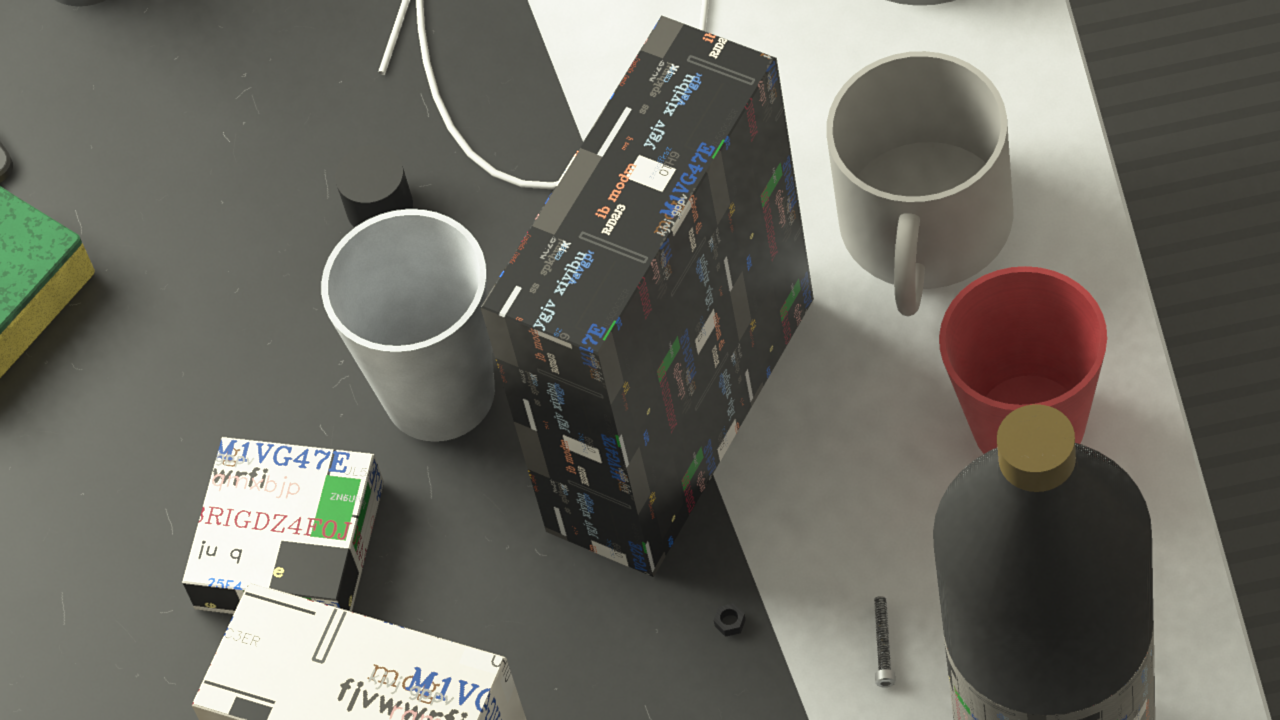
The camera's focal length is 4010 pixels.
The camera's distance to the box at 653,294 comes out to 1.7 meters.
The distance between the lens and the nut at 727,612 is 1.9 meters.
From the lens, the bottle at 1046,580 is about 1.6 meters away.
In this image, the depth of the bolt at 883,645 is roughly 1.8 meters.
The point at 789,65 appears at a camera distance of 2.0 meters.
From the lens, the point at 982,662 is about 1.6 meters away.
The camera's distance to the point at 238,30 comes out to 2.1 meters.
